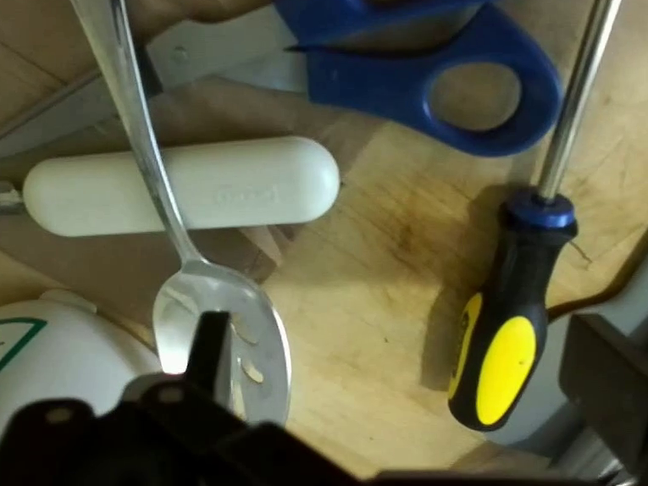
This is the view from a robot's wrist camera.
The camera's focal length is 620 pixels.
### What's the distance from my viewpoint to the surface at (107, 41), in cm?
18.2

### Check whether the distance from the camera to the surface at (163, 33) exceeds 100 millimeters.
yes

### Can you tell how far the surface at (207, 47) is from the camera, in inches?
7.4

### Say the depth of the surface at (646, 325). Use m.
0.224

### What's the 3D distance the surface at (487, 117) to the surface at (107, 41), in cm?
11.6

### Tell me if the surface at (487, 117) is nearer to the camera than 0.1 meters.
no

